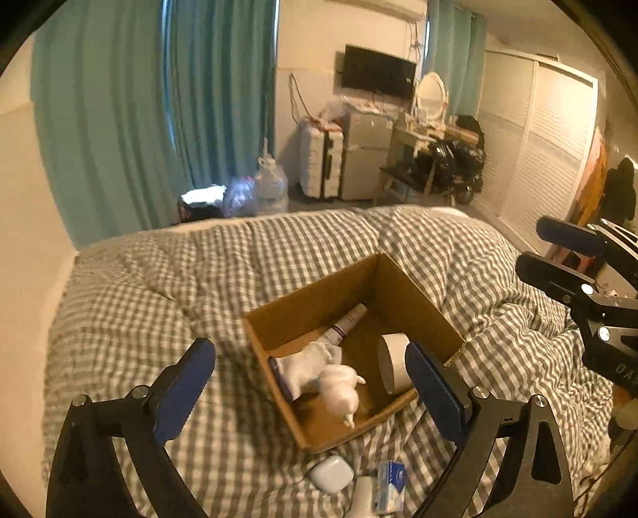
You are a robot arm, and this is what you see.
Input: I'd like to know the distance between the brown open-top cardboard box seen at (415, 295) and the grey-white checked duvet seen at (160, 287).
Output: 45 cm
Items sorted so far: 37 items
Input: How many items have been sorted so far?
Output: 37 items
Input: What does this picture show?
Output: A bedroom seen from above a bed, with robot grippers around an open box holding several white items.
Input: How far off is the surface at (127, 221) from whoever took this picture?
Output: 101 cm
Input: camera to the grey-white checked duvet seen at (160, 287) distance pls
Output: 41 cm
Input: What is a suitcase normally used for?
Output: It is used for carrying clothes and belongings when travelling.
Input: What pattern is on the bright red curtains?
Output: The curtains are teal, not red, and look plain.
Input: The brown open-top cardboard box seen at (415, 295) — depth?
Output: 31 cm
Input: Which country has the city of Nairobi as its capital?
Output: Kenya
